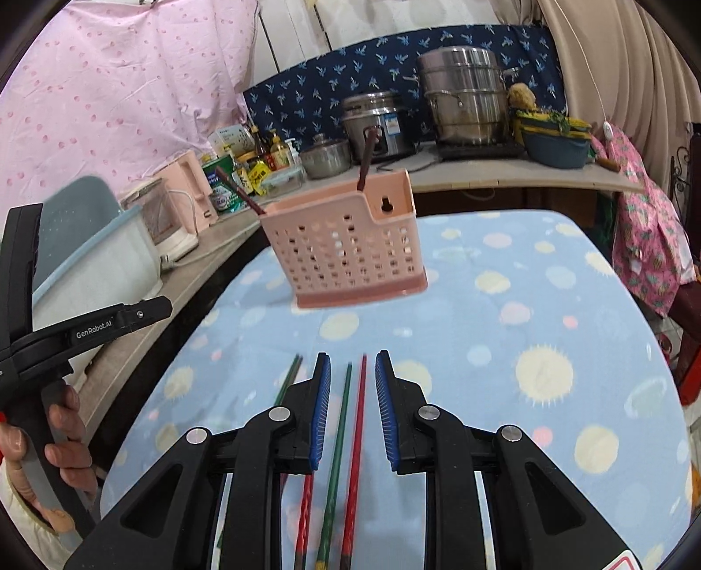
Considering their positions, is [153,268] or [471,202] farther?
[471,202]

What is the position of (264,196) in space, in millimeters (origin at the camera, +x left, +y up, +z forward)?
(318, 328, 945)

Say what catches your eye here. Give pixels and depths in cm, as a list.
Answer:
- green chopstick (337, 444): 21.0 cm

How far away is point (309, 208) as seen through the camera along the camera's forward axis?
0.29 meters

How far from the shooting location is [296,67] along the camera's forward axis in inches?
36.54

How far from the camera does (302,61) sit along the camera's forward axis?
98.2cm

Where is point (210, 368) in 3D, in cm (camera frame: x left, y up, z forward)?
(20.0, -11.6, 33.9)

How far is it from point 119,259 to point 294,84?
1.09 m

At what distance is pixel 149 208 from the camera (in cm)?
63.0

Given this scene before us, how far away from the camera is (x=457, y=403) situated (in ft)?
0.69

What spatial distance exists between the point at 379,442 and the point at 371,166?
867 mm

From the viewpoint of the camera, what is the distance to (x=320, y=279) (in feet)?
1.18

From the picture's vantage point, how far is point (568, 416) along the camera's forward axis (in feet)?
0.51

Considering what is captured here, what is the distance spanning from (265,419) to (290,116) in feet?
4.51

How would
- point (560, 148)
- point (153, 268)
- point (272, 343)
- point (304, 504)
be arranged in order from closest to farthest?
point (304, 504) < point (272, 343) < point (153, 268) < point (560, 148)

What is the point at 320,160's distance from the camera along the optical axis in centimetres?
87.4

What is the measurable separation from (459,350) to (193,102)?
125.1 centimetres

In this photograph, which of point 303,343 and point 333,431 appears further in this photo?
point 303,343
